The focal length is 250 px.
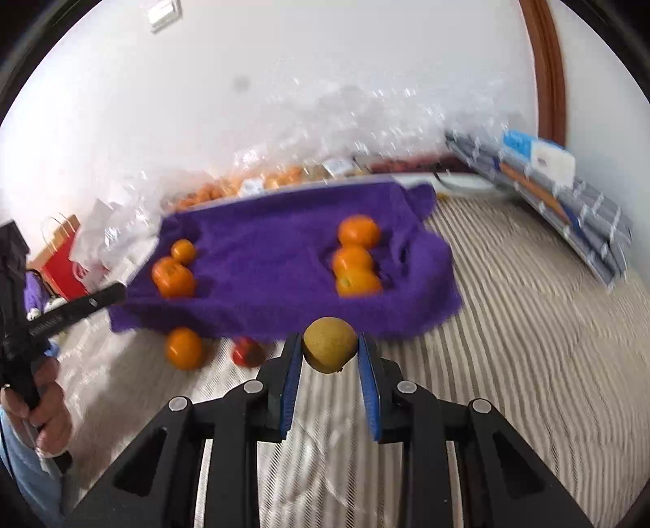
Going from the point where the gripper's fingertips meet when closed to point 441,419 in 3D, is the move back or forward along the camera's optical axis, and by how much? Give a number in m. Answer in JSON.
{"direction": "back", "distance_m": 0.070}

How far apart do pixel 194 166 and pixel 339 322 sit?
0.545 metres

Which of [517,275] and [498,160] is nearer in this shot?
[517,275]

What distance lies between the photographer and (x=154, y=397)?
15.8cm

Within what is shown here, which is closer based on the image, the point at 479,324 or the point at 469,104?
the point at 479,324

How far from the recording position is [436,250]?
17.6 centimetres

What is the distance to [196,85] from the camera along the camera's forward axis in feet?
1.156

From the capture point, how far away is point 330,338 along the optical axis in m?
0.109

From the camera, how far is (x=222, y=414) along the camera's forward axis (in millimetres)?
61

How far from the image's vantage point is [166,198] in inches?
14.54

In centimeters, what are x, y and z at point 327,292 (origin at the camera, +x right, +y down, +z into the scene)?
(-0.2, 1.3, 20.8)

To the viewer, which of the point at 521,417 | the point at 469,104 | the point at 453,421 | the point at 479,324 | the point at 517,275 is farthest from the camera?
the point at 469,104

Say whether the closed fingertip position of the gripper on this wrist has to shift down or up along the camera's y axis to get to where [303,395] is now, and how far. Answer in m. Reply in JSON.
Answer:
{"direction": "down", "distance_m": 0.041}

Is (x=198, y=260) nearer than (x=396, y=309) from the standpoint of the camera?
No

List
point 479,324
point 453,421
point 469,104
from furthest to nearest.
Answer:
point 469,104, point 479,324, point 453,421

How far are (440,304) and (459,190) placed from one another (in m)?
0.207

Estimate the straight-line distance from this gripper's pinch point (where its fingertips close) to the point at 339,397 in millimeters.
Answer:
44

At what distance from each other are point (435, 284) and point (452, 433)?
0.374 feet

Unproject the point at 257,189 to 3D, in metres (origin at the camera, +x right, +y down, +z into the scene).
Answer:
(-0.121, -0.146, 0.394)

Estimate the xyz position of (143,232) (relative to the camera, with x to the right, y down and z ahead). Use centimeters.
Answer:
(-31.0, -7.3, 32.9)

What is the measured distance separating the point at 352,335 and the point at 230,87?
518 millimetres

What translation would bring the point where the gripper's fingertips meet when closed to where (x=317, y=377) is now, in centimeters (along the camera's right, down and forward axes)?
(-0.9, 3.2, 3.0)

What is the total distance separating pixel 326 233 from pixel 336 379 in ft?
0.547

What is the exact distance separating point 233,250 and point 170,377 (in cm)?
16.9

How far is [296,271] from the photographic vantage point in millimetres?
239

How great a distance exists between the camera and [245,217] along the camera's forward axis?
344 mm

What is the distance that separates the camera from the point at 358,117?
0.366 metres
